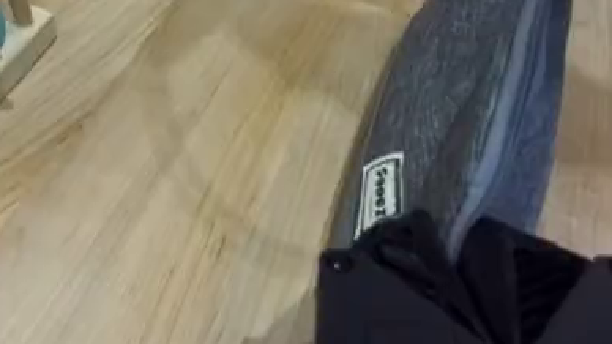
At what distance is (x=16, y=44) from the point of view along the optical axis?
261 mm

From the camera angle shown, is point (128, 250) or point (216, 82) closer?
point (128, 250)

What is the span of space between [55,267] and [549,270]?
17.9 centimetres

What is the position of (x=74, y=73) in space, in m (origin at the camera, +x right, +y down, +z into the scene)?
(-0.112, -0.048, 0.280)

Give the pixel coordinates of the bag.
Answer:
(477, 100)

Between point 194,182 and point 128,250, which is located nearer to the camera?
point 128,250

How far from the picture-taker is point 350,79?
1.062ft

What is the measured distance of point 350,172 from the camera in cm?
28.6

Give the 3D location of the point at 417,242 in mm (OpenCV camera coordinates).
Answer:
(30, 19, 156)

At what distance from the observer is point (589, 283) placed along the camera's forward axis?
0.13m

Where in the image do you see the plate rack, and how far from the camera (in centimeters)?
[16,52], 26.0 centimeters

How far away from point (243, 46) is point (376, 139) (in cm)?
11.0

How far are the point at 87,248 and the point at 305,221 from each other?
0.308ft

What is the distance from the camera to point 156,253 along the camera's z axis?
0.777 ft

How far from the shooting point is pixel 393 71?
273 mm

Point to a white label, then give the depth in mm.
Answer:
(385, 190), 229 mm

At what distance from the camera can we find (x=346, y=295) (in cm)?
13.0

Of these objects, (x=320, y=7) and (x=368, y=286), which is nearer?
(x=368, y=286)

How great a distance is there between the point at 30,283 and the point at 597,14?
16.18 inches

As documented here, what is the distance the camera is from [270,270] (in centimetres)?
24.5
